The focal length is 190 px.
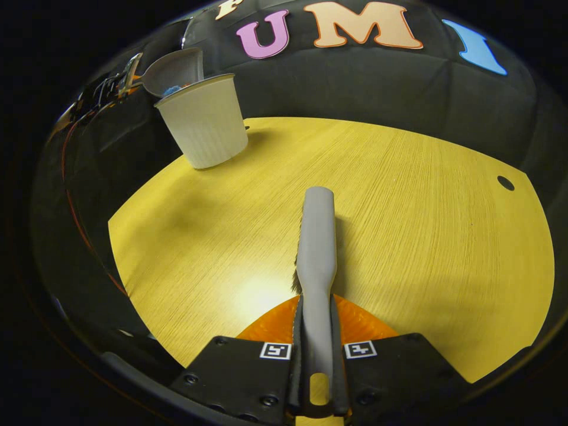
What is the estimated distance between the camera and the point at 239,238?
0.239 metres

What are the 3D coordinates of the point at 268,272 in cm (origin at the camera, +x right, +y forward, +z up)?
(-1.8, 19.4, -7.2)

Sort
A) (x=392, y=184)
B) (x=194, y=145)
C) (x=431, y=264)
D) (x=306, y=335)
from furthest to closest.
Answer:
(x=194, y=145)
(x=392, y=184)
(x=431, y=264)
(x=306, y=335)

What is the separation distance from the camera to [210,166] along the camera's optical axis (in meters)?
0.403

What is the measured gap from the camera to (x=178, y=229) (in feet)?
0.926

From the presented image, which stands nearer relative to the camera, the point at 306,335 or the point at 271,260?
the point at 306,335

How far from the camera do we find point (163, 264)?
237mm

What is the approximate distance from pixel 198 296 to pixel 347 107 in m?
0.588

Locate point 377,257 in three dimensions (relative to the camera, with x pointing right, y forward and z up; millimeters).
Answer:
(96, 176, -54)

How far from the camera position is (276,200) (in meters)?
0.272

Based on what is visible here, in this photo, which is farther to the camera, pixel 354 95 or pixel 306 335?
pixel 354 95

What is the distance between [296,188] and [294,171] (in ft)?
0.171

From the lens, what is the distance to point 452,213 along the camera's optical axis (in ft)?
0.609

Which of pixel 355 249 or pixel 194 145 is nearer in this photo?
pixel 355 249

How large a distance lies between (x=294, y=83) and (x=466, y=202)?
58.3 centimetres

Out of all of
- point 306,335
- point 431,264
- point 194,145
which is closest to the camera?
point 306,335

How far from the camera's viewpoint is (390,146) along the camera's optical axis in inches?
12.94

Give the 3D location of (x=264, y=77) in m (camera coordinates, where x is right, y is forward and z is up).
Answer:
(-0.094, 0.489, 0.520)

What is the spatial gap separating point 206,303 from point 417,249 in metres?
0.249

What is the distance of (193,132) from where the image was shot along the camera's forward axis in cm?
32.0

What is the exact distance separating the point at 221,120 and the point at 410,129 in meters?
0.463

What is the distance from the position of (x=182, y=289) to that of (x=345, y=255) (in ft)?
0.683

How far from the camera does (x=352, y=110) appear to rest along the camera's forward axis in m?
0.444
